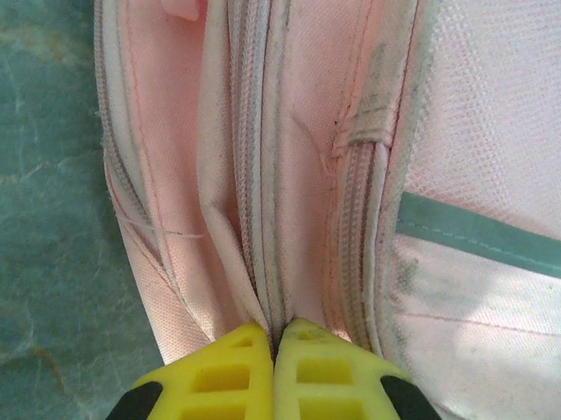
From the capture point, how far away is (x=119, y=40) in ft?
0.328

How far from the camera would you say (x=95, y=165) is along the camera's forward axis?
124 mm

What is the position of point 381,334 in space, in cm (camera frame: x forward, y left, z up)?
(11.0, -3.4, -4.0)

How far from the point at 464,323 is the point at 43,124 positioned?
0.574 feet

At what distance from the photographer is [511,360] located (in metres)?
0.147

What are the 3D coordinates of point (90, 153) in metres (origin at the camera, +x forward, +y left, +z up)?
(0.124, 0.067, 0.021)

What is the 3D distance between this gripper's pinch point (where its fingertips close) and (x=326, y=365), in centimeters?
2.4

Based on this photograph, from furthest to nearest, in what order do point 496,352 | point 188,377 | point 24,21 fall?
point 496,352 > point 24,21 > point 188,377

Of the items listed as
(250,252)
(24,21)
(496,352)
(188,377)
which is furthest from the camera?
(496,352)

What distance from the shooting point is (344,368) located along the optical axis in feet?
0.227

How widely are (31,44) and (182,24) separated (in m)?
0.056

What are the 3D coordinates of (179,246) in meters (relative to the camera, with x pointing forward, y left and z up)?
(0.105, 0.030, -0.011)

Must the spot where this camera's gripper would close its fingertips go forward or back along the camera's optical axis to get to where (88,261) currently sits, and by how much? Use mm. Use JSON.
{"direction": "forward", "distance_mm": 27}

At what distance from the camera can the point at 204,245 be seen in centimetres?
10.7

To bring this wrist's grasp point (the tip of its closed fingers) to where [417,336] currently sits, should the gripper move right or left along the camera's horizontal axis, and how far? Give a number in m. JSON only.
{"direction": "right", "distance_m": 0.053}

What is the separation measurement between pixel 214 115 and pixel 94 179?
5.9cm

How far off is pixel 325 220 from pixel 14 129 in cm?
10.6

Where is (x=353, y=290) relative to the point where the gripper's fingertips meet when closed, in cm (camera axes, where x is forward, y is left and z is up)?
(1.1, -2.2, 1.1)

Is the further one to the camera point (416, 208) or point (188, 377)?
point (416, 208)

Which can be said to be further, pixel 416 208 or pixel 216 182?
pixel 416 208

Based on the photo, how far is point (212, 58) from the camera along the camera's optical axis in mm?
91

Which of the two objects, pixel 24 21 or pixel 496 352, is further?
pixel 496 352

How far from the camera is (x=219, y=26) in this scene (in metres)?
0.090

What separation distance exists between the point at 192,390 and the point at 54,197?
0.090m

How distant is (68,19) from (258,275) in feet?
0.380

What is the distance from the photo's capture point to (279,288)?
0.306 ft

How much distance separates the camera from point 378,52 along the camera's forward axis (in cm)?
10.1
